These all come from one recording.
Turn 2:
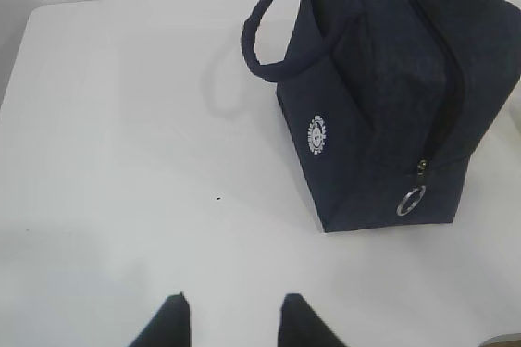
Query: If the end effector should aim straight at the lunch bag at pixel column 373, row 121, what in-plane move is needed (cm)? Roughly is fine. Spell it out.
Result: right ten centimetres / up two centimetres
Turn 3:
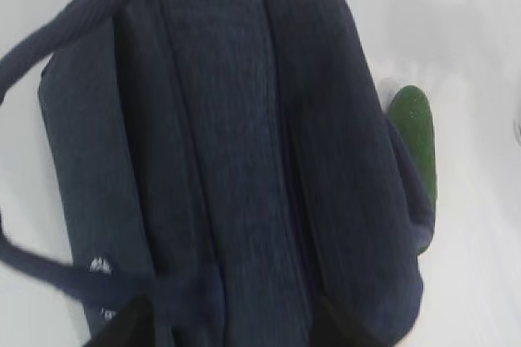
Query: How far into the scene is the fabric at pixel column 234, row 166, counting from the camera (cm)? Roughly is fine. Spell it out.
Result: seventeen centimetres
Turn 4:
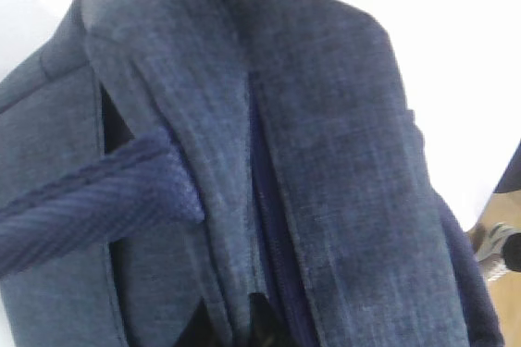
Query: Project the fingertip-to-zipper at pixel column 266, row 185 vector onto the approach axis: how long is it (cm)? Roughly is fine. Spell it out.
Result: one centimetre
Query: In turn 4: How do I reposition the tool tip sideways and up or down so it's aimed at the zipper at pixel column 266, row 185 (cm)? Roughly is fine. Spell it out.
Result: right one centimetre / up four centimetres
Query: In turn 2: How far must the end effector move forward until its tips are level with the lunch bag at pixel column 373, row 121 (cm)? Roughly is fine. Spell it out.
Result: twenty-one centimetres
